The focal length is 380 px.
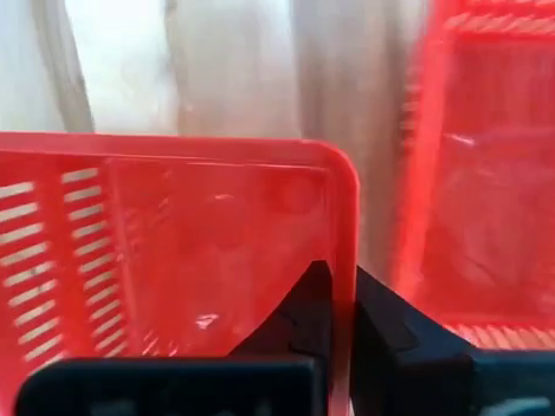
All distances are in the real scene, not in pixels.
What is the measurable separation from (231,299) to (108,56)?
11.4 cm

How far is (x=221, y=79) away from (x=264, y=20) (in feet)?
0.094

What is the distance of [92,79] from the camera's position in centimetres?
16.4

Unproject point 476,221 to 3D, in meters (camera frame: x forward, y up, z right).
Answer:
(0.170, -0.006, 0.090)

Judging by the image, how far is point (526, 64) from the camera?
15.1 centimetres

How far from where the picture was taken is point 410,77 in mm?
155

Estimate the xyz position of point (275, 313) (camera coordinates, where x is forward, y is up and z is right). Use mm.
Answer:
(73, -20, 0)

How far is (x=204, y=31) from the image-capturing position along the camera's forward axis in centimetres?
15.6

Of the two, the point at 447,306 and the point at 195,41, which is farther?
the point at 447,306

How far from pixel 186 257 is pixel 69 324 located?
1.95 inches

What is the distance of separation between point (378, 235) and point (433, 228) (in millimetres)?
26

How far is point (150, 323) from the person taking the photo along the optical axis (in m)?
0.176

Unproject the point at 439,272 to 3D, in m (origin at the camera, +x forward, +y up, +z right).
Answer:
(0.178, -0.031, 0.077)

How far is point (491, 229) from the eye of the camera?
0.559 feet

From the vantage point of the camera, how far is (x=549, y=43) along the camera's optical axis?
14.8 cm

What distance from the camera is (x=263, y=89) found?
161 millimetres

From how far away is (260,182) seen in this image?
6.02 inches

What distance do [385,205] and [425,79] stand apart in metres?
0.055

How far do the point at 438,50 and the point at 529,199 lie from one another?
77mm
